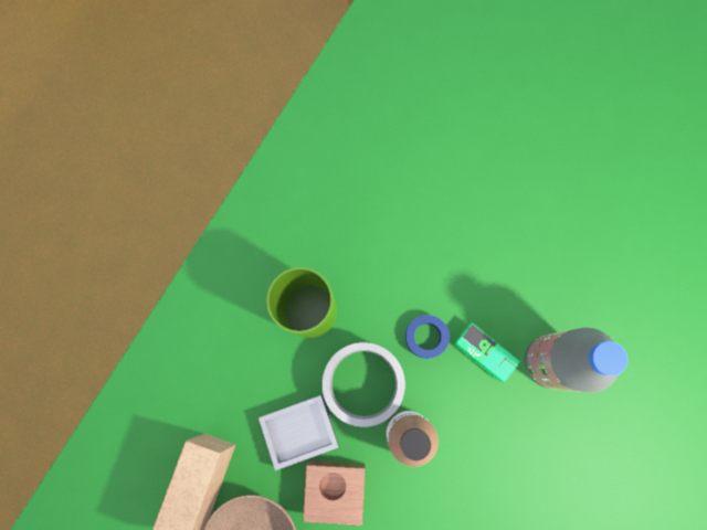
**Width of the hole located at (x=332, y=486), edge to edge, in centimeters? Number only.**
3.0

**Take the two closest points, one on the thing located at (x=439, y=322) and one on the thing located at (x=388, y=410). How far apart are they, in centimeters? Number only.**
2.2

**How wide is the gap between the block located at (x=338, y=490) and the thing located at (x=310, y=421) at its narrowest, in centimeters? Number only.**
0.5

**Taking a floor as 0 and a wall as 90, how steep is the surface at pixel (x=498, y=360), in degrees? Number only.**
0

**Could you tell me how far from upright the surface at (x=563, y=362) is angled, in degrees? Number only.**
28

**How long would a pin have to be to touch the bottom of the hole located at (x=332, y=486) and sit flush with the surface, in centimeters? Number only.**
2.6

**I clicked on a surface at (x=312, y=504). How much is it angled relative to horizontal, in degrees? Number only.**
0

